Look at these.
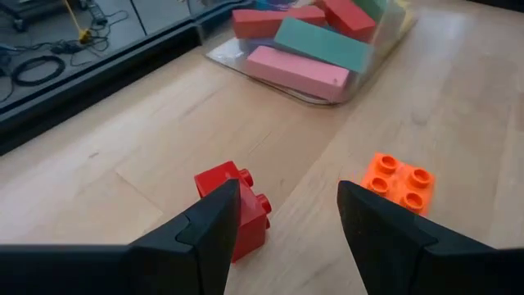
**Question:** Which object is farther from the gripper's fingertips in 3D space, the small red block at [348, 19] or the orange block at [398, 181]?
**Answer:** The small red block

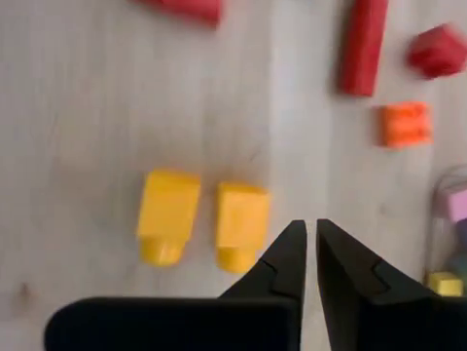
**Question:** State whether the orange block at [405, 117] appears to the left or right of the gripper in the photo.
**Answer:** Right

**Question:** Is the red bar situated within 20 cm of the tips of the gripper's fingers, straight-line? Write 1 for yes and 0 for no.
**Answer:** 1

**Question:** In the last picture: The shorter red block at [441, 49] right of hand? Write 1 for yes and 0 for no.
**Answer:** 1

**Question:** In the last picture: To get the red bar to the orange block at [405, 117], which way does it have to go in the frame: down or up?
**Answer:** Down

